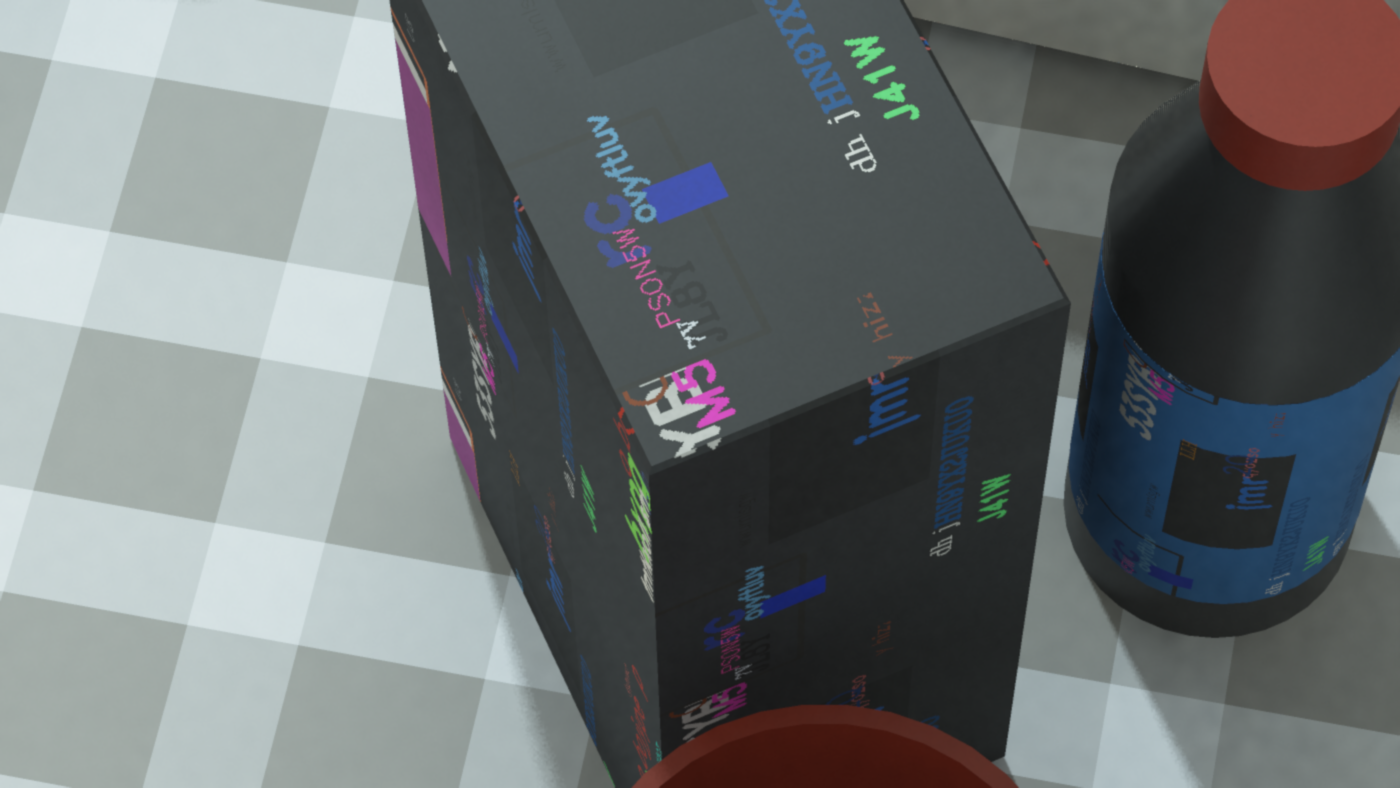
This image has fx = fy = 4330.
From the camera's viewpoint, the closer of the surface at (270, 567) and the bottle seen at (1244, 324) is the bottle seen at (1244, 324).
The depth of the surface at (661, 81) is 61.2 centimeters.
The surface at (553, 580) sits 71.8 centimeters from the camera.
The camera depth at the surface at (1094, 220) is 79.5 centimeters.
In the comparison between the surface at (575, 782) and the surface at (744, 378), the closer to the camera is the surface at (744, 378).
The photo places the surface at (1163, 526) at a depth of 72.4 centimeters.
